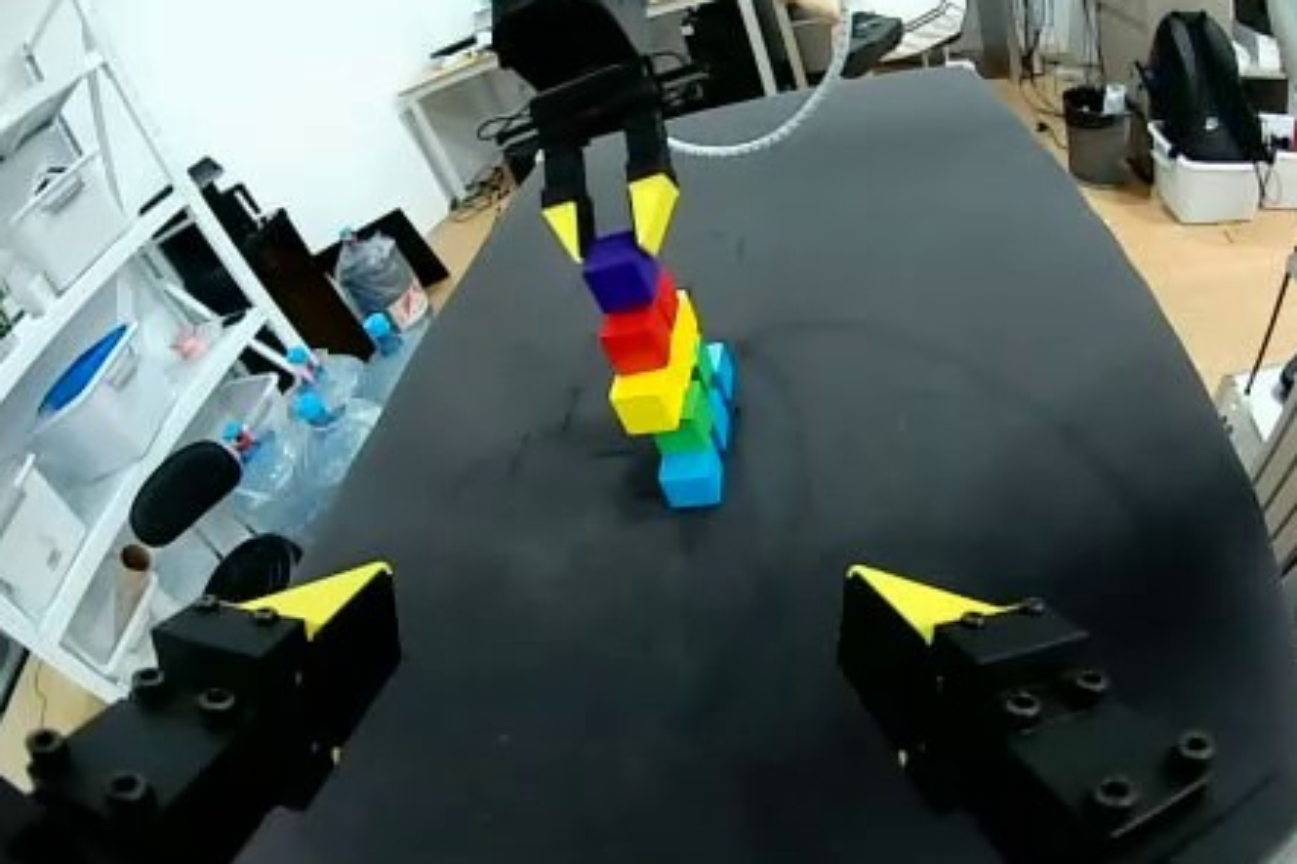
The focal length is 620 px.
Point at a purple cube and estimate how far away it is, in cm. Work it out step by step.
Pixel: (622, 276)
Opposite edges: (604, 238), (640, 309)
Size in pixels = √((640 − 604)² + (309 − 238)²) = 80 px
Actual size ≈ 4.2 cm
Distance = focal length × actual size ÷ size in pixels = 620 × 4.2 ÷ 80 = 32.5 cm
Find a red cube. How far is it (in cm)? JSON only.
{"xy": [633, 338], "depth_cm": 32.6}
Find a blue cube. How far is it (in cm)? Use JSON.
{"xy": [686, 475], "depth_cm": 35.2}
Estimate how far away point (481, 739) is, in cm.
28.9
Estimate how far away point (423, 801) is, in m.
0.265
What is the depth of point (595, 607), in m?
0.336
